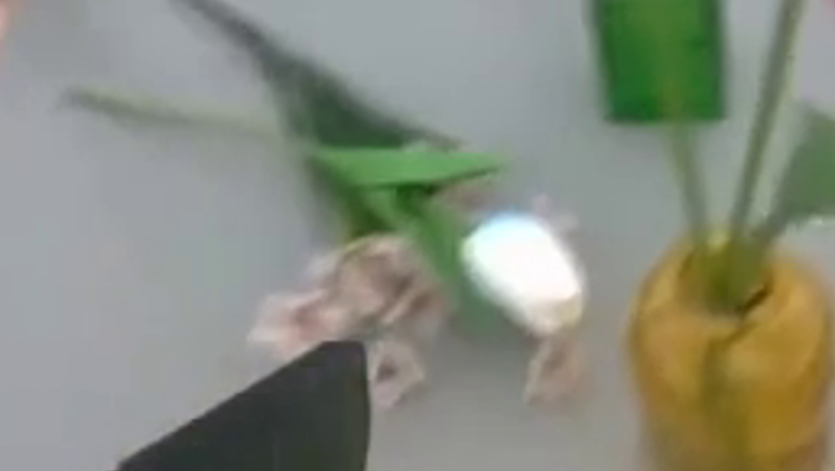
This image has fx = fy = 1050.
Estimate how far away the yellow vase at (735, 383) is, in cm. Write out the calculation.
Actual size ≈ 5.3 cm
Edges: (635, 383), (833, 383)
Size in pixels = 833 - 635 = 198 px
Depth = focal length · actual size / size in pixels = 1050 · 5.3 / 198 = 28.1 cm
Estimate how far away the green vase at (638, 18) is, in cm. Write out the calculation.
Actual size ≈ 4.9 cm
Edges: (592, 20), (719, 15)
Size in pixels = √((719 - 592)² + (20 - 15)²) = 127 px
Depth = focal length · actual size / size in pixels = 1050 · 4.9 / 127 = 40.5 cm
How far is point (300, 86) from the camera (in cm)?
50.3
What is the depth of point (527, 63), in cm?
49.1
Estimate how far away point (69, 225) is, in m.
0.473
